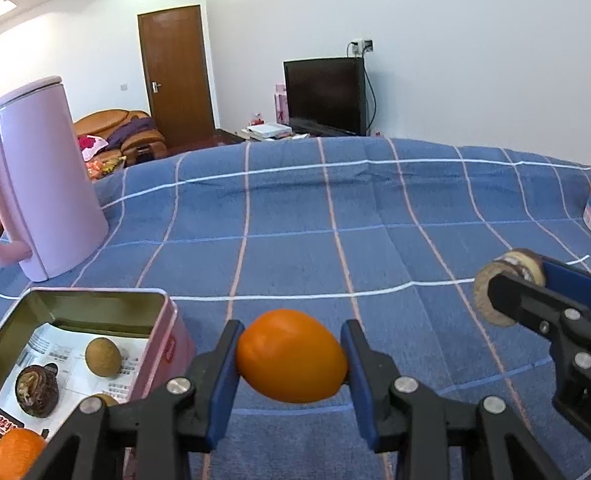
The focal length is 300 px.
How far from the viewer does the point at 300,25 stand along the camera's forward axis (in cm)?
179.8

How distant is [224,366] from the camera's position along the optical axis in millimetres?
87

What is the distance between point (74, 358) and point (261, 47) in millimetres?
2903

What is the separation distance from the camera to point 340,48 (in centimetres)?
158.3

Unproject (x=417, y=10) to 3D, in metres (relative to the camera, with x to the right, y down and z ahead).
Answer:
(0.569, -1.075, 1.020)

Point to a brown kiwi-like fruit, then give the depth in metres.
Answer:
(103, 357), 0.153 metres

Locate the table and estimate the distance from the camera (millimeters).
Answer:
(301, 220), 313 millimeters

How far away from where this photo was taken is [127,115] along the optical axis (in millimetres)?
3063

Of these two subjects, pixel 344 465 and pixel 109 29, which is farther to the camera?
pixel 109 29

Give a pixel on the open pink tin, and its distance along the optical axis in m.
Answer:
[169, 343], 0.149 m

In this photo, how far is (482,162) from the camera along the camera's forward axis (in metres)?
0.328

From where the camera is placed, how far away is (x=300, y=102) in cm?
189.3

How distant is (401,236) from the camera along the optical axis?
28.1 centimetres

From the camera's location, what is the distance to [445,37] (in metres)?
0.976

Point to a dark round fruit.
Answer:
(35, 390)

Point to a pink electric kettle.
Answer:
(26, 180)

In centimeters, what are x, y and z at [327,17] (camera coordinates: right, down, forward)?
(20.9, -142.3, 153.8)

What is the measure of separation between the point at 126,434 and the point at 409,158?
36.5cm

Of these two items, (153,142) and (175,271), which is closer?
(175,271)

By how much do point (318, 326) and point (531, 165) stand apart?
41.9cm

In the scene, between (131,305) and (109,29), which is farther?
(109,29)

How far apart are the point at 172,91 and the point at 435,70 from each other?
11.845 ft
